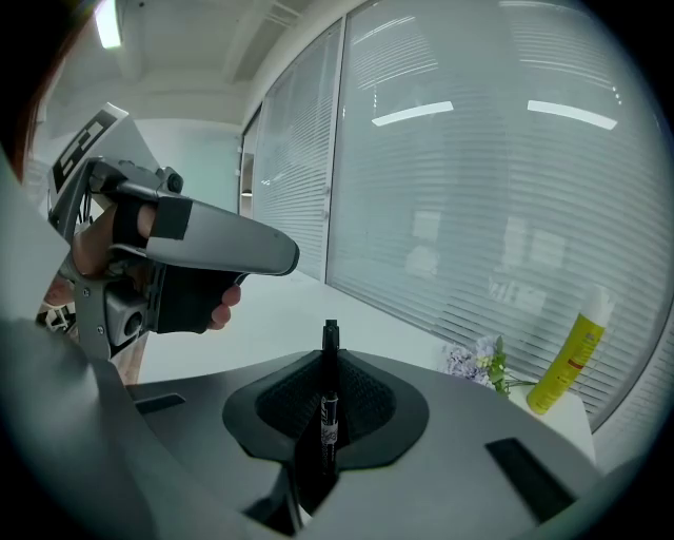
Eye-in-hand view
Camera distance of the black marker at (329, 406)?
Around 7.4 centimeters
Do you think the surface at (469, 353) or the surface at (424, 314) is closer to the camera?
The surface at (469, 353)
For my depth test, please say which of the surface at (395, 305) and the surface at (464, 200) is the farther object.
The surface at (395, 305)
Say the depth of the surface at (411, 248).
Around 40.4 centimeters
what depth is the surface at (296, 320) at
Around 40.8 centimeters
What is the distance between the camera and the surface at (350, 196)?
Around 52.3 centimeters
How far from the black marker at (329, 406) is the surface at (296, 320)?
Around 35.4 centimeters
Based on this photo, what's the distance between the surface at (411, 248) and the surface at (395, 305)?
Around 17.7 centimeters
